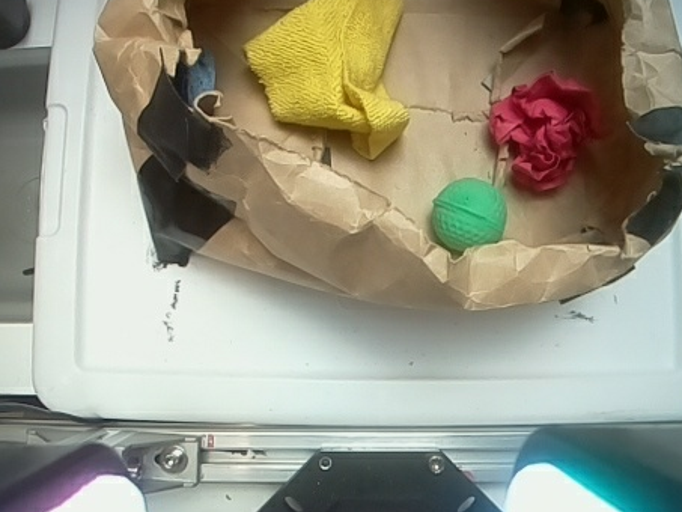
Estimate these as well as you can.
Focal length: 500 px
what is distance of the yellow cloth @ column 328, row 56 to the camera 273 millimeters
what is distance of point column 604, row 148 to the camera 278 millimeters
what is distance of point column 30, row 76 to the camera 321 millimeters
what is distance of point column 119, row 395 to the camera 278 millimeters
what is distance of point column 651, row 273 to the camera 310 millimeters
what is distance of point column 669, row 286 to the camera 310 millimeters
